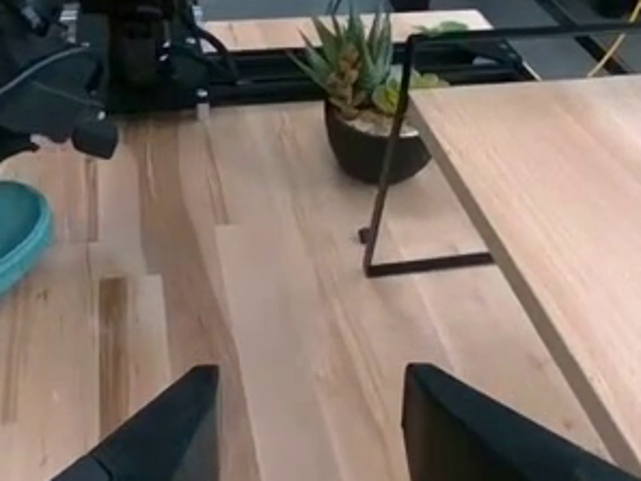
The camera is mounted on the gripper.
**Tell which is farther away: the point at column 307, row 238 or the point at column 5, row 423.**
The point at column 307, row 238 lies farther out.

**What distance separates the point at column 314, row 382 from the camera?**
Around 43.0 cm.

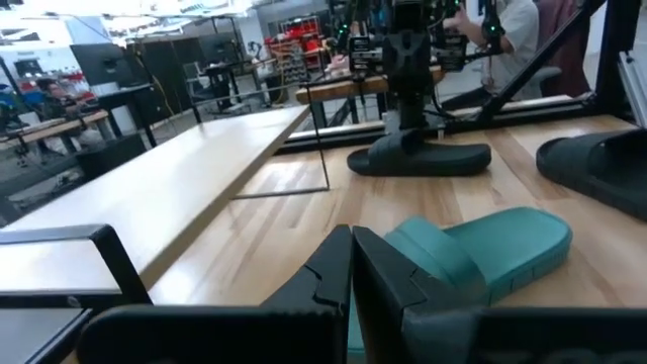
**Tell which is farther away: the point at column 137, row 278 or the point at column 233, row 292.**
The point at column 233, row 292 lies farther out.

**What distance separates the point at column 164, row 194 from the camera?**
Around 29.0 cm.

